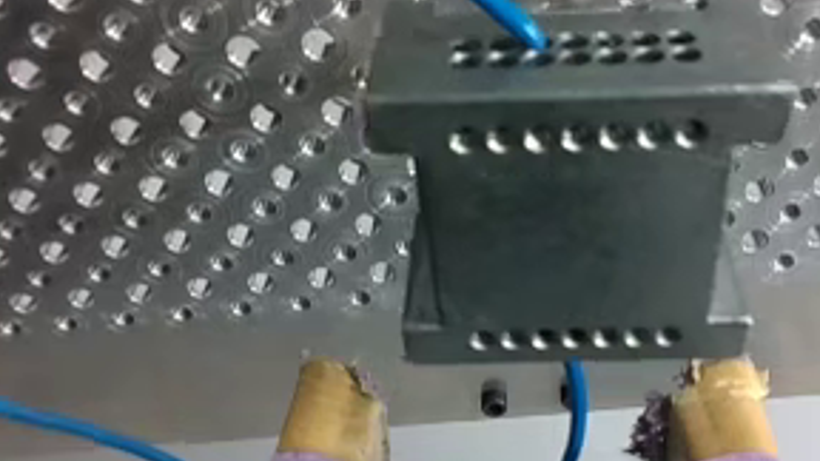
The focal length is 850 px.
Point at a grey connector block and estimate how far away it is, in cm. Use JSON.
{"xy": [570, 138], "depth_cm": 7.9}
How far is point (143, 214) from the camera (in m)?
0.263
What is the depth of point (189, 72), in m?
0.230
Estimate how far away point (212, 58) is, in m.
0.228
